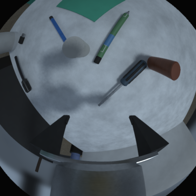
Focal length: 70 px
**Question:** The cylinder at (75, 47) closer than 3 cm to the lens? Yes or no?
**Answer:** no

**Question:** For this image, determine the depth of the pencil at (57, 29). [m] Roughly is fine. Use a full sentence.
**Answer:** The distance between the lens and the pencil at (57, 29) is 0.08 m.

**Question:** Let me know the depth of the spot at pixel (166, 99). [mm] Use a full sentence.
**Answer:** Along the camera's viewing axis, the spot at pixel (166, 99) is 163 mm out.

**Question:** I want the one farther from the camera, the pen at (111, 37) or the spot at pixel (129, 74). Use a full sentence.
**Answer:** Between the pen at (111, 37) and the spot at pixel (129, 74), the one lying at greater depth is the spot at pixel (129, 74).

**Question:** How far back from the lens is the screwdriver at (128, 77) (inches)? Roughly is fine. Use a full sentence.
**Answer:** Measured from the camera, the screwdriver at (128, 77) is 5 in away.

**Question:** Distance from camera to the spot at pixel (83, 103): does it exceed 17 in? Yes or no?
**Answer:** no

